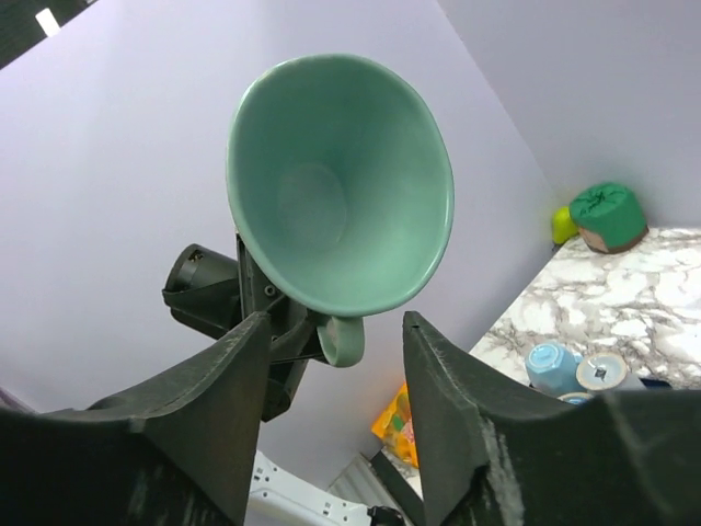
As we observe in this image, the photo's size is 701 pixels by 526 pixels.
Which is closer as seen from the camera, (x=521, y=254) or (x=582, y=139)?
(x=582, y=139)

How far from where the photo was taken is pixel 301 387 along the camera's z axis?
0.841 metres

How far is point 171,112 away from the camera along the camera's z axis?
69.6cm

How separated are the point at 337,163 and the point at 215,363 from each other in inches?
4.71

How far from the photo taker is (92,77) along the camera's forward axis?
0.648 m

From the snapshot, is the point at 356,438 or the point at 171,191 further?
the point at 356,438

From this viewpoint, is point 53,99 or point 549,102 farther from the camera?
point 549,102

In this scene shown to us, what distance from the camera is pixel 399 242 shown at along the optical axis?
0.596 ft

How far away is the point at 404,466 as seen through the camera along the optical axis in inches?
32.44

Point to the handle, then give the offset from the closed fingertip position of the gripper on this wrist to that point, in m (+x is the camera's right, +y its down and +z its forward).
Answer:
(344,340), offset (0.003, 0.009, 0.014)

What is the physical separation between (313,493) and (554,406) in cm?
58.8

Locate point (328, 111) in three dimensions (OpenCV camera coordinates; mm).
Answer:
(-10, -61, 171)

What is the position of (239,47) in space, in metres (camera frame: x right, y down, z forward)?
(-0.193, -0.367, 0.721)

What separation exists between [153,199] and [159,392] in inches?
27.49

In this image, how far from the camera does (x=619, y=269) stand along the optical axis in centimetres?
84.5

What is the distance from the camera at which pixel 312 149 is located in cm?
18.5

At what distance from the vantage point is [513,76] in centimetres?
86.5

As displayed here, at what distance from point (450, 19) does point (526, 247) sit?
52.7cm
